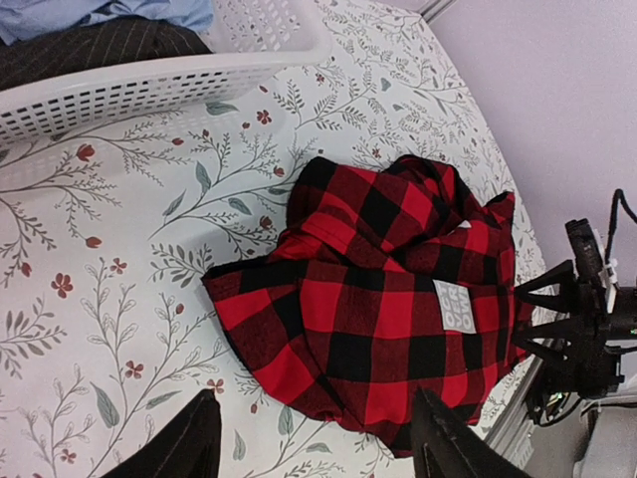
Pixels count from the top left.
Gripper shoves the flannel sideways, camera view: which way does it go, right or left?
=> right
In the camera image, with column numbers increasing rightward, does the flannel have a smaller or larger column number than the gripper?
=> larger
